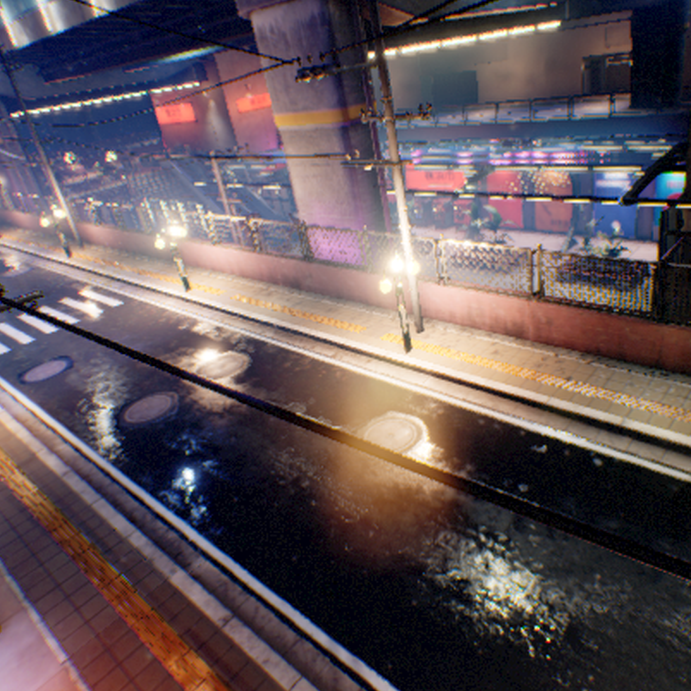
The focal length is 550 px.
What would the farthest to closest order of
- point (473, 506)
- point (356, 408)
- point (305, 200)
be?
point (305, 200) → point (356, 408) → point (473, 506)

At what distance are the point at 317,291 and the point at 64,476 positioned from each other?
28.0 ft

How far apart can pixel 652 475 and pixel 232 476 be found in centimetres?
724

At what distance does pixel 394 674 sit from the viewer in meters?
6.61

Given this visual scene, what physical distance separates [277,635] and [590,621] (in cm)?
398

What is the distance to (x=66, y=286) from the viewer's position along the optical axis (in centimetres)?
2370

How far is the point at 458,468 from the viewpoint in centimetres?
944

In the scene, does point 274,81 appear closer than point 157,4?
Yes

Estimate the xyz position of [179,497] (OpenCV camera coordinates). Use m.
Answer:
(-2.94, 2.73, 10.29)

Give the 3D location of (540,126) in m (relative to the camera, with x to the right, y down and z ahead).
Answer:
(12.14, -13.58, 32.74)

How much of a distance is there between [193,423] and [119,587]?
4.35 m

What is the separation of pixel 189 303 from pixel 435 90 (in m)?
53.7

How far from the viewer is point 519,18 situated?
21.7 m

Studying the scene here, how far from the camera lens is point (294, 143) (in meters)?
17.2

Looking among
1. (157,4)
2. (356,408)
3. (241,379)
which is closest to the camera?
(356,408)

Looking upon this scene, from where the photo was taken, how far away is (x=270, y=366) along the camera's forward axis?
14039 mm

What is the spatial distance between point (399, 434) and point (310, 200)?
32.8 feet

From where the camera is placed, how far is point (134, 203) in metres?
47.8

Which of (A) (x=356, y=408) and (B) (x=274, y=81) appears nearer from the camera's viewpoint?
(A) (x=356, y=408)

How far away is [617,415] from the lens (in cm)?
945

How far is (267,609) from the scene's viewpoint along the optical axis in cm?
779

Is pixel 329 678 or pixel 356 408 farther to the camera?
pixel 356 408

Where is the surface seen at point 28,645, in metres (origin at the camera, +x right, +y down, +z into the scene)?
(-4.21, 4.01, 7.91)
